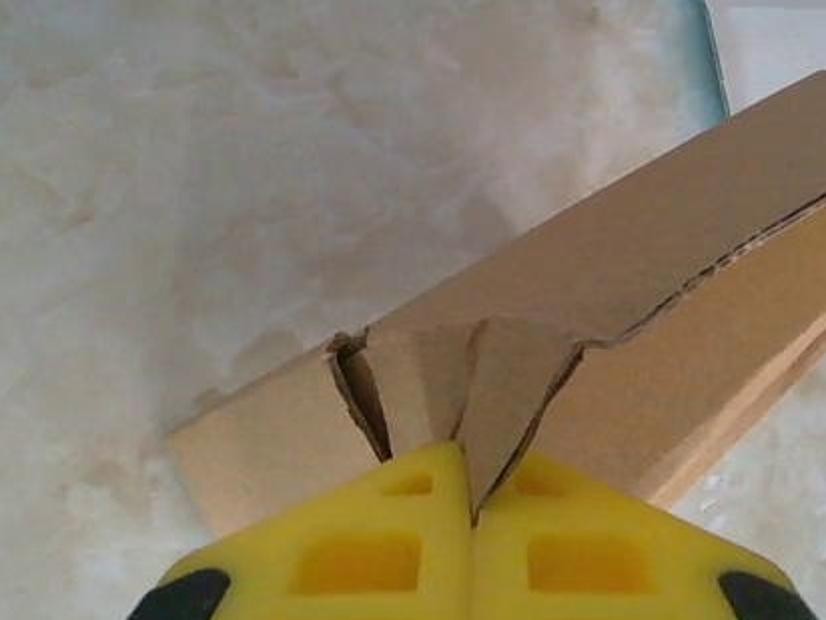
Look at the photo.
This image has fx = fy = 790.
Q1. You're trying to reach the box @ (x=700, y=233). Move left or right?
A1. Right

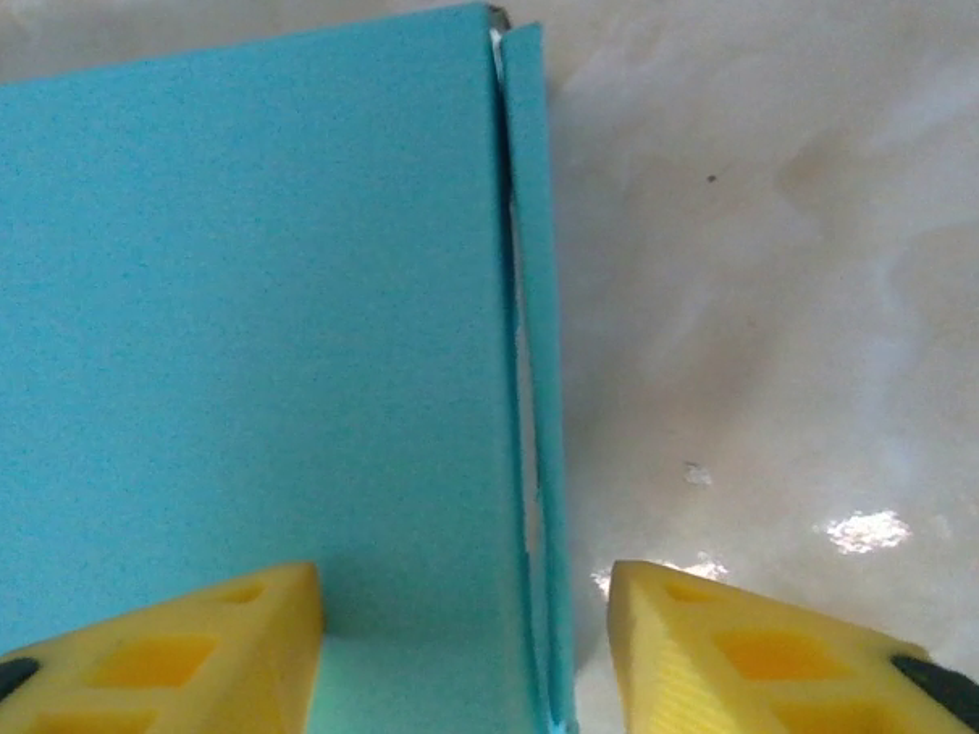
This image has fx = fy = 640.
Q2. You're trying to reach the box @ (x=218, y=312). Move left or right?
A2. Left

